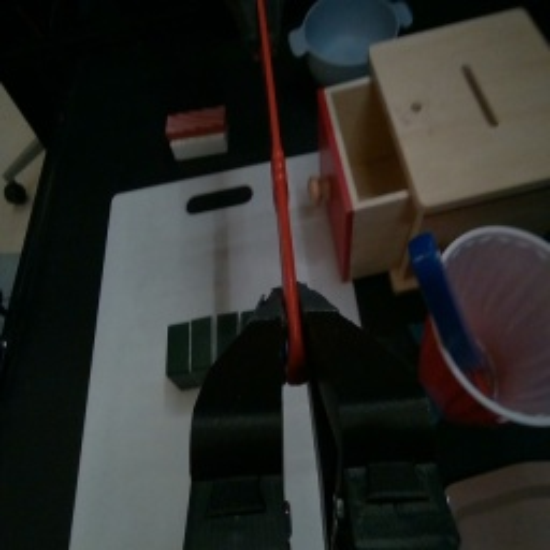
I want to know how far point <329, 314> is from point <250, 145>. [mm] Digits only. 347
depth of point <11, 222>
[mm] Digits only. 1350
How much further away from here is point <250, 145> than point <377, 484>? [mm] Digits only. 358
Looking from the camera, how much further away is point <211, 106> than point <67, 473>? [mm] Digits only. 166
